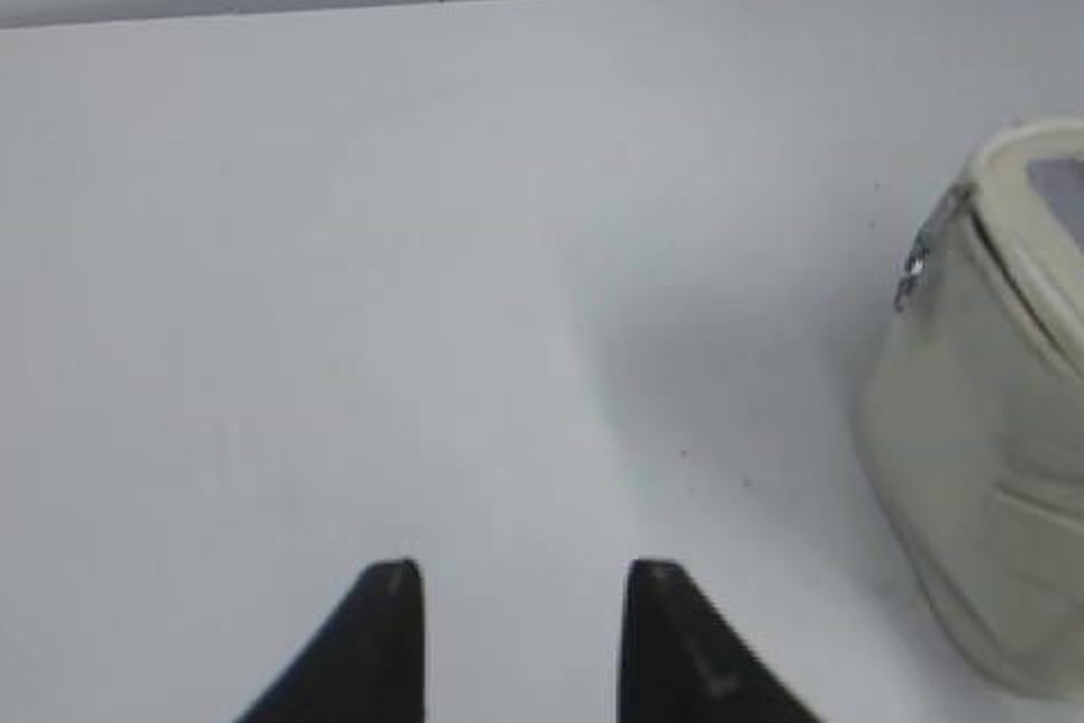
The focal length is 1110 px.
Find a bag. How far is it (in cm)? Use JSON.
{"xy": [1041, 410], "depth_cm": 33.6}
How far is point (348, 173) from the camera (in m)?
0.587
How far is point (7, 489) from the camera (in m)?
0.448
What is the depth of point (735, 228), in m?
0.569
